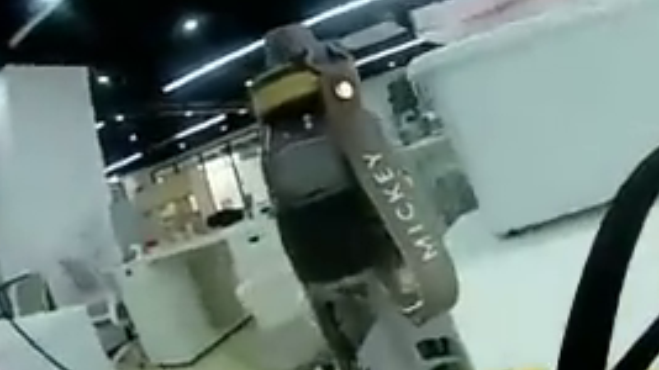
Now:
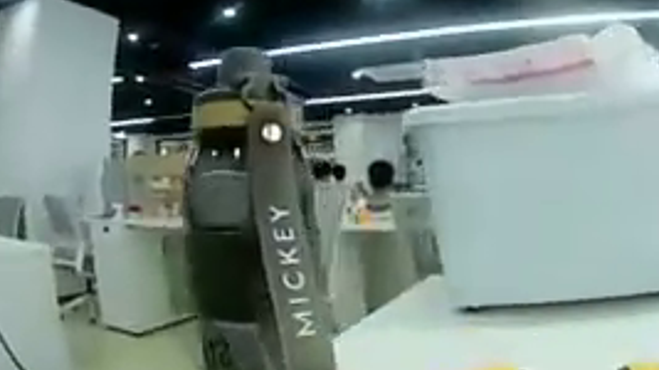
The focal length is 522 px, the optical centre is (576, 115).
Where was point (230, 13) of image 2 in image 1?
[192, 26]
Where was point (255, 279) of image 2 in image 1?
[358, 230]
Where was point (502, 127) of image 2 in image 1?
[504, 54]
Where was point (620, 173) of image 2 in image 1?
[624, 73]
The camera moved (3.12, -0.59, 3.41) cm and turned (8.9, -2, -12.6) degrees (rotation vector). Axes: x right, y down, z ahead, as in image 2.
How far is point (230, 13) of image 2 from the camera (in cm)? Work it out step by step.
Match in image 1: (192, 26)
Lens distortion: too large to triangulate
Estimated depth ≈ 434.0 cm
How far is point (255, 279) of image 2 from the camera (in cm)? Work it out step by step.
Match in image 1: (358, 230)
Lens distortion: too large to triangulate
Estimated depth ≈ 18.1 cm
